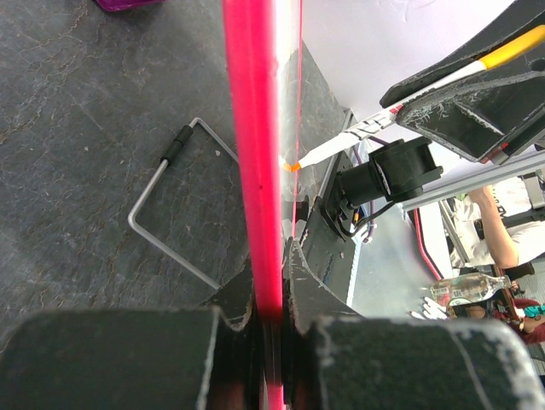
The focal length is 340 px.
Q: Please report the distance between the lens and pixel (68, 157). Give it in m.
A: The camera is 0.22 metres from pixel (68, 157).
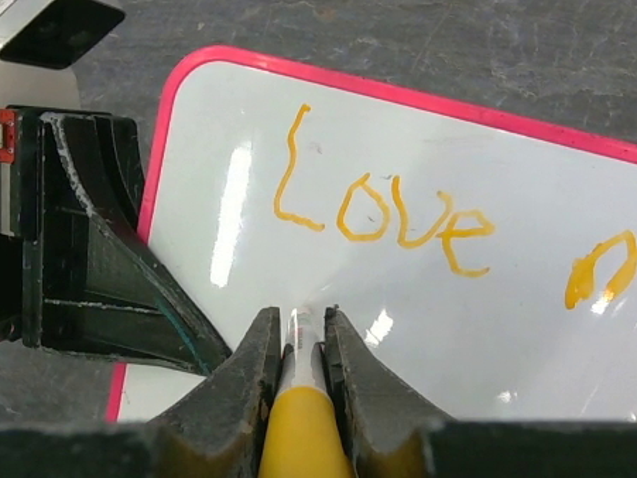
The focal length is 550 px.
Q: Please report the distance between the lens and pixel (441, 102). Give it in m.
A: The camera is 0.19 metres from pixel (441, 102).
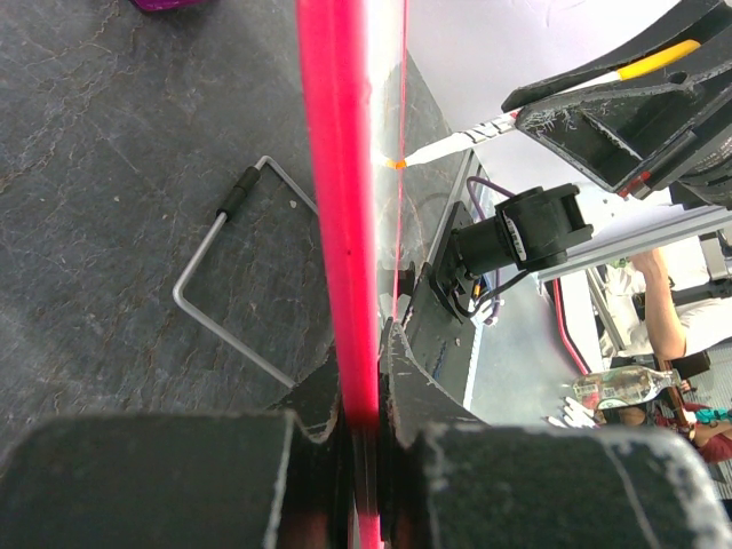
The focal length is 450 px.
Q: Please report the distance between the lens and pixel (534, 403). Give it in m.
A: The camera is 0.64 metres from pixel (534, 403).
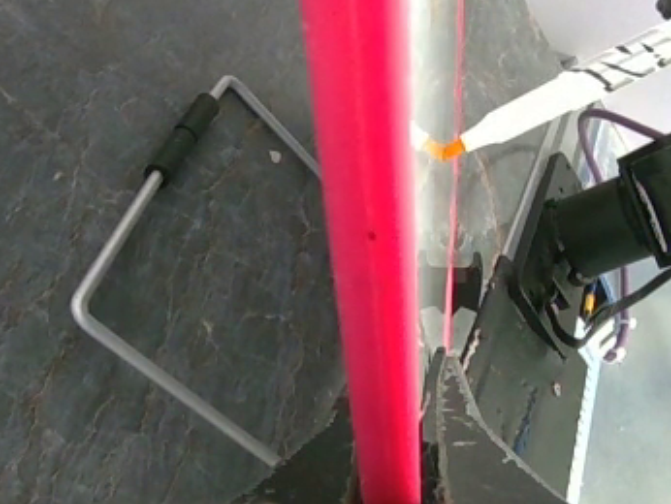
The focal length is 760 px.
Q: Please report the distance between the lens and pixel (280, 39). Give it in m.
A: The camera is 0.39 metres from pixel (280, 39).
